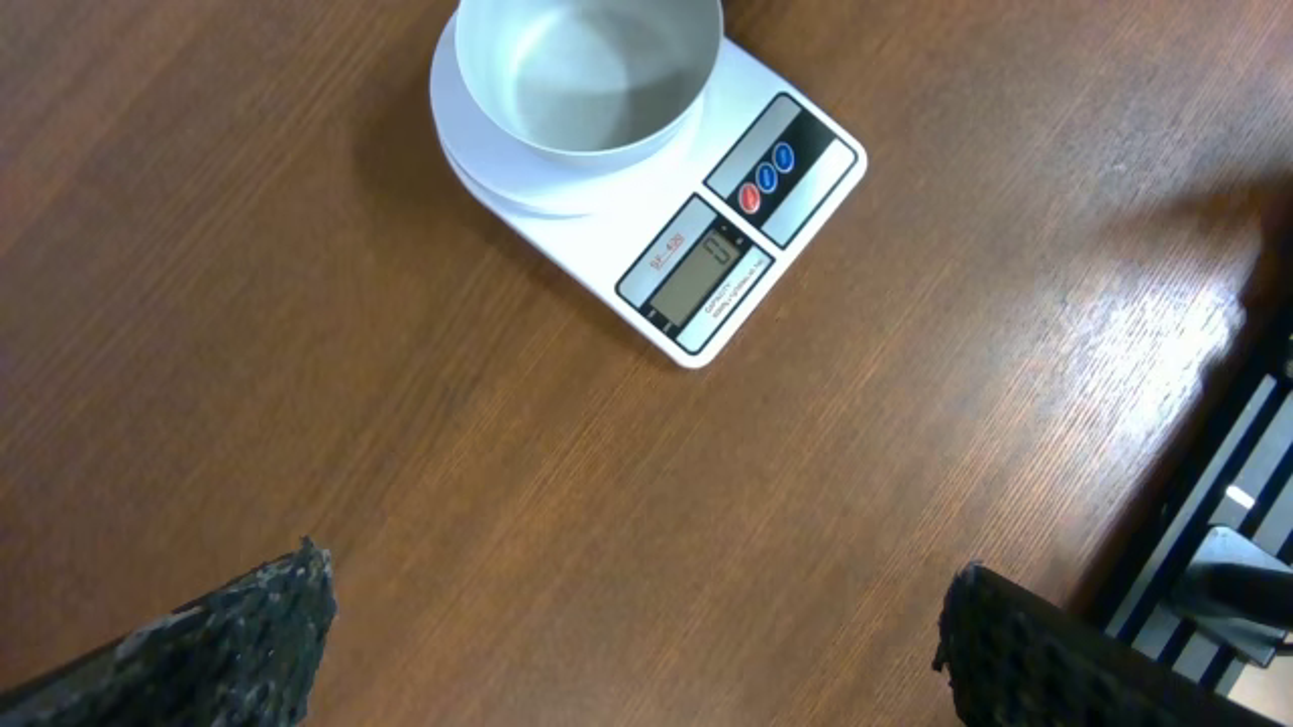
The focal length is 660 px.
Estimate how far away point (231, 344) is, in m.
0.364
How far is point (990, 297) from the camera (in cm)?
35.2
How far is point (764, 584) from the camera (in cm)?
33.5
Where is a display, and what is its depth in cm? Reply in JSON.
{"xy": [679, 295], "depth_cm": 33.9}
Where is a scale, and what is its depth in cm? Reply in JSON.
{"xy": [679, 231], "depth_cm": 34.1}
